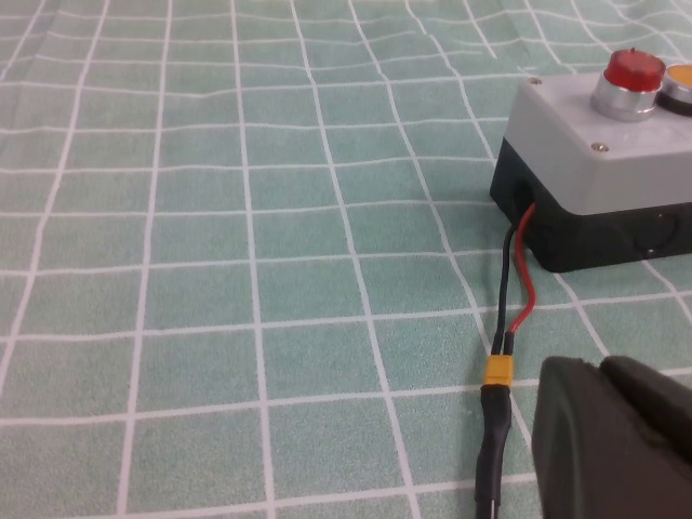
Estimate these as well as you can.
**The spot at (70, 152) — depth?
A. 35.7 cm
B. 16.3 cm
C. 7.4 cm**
A. 35.7 cm

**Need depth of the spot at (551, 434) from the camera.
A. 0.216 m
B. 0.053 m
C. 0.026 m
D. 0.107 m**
D. 0.107 m

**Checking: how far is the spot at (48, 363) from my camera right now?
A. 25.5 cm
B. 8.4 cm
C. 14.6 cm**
A. 25.5 cm

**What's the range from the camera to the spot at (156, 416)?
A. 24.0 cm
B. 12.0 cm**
A. 24.0 cm

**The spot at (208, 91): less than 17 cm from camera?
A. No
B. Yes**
A. No

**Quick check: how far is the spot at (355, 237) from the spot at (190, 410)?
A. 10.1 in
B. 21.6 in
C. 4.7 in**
C. 4.7 in

